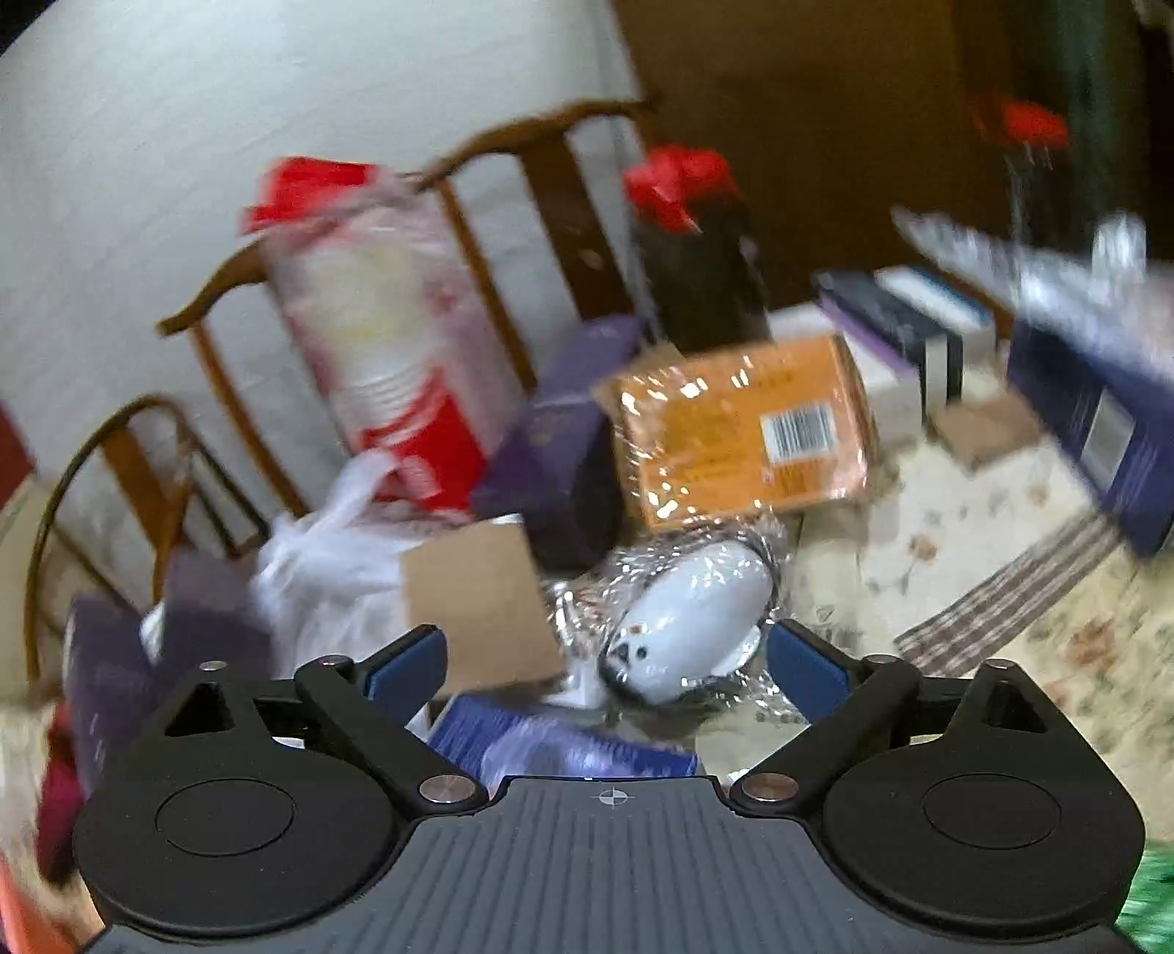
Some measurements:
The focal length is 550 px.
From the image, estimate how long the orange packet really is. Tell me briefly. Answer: around 11.1 cm
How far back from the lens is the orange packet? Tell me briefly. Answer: Estimated at 23.9 cm.
